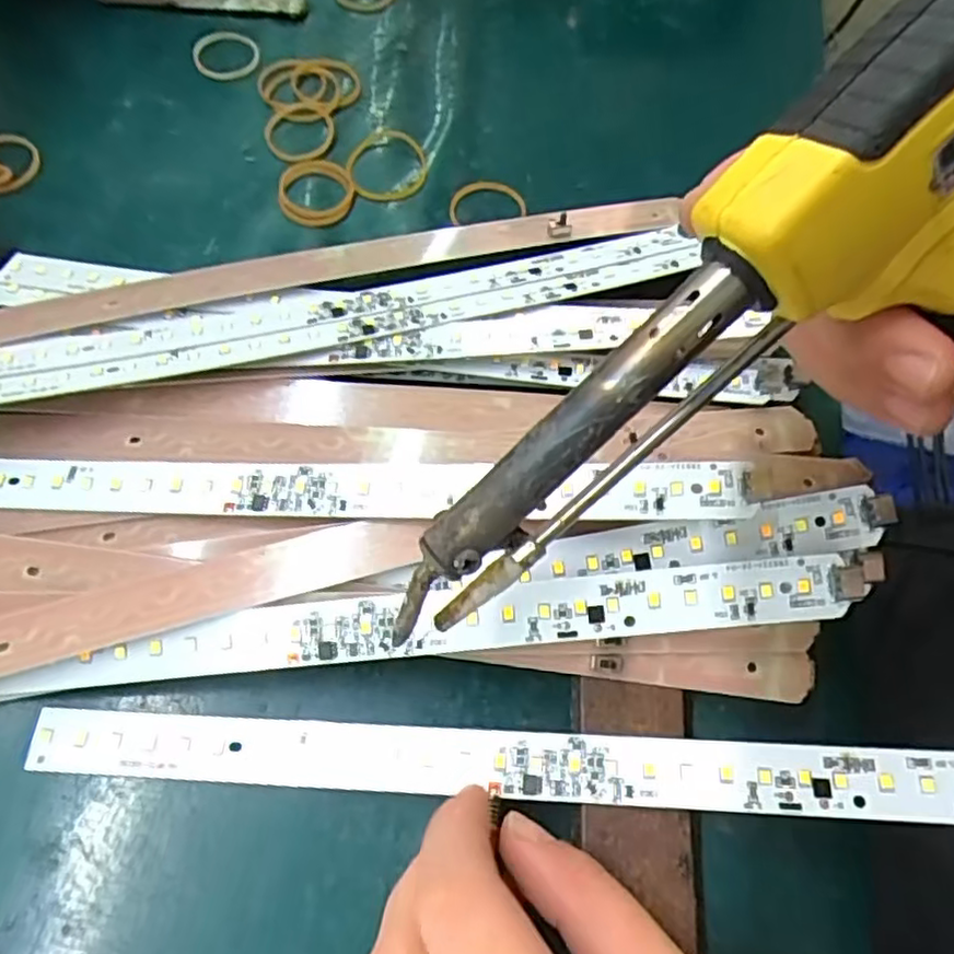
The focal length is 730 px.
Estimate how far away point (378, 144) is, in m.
0.309
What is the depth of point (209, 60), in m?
0.332
